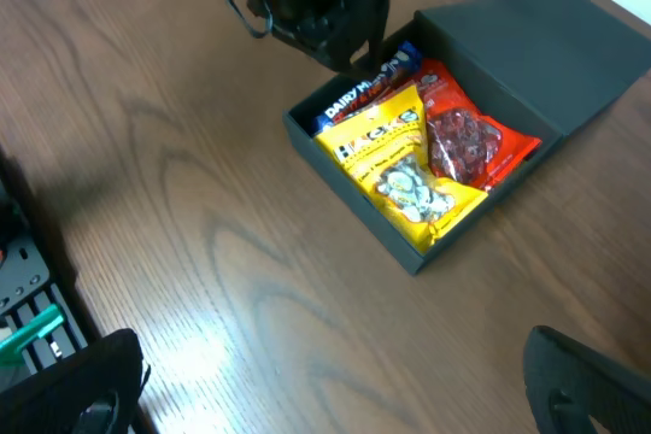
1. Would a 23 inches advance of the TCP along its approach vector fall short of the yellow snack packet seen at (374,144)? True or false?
False.
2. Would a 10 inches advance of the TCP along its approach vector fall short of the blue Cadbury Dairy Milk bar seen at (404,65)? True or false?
True.
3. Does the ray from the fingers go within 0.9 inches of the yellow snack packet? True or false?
False.
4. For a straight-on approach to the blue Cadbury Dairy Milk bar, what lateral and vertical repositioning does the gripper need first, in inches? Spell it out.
Three inches right; two inches up.
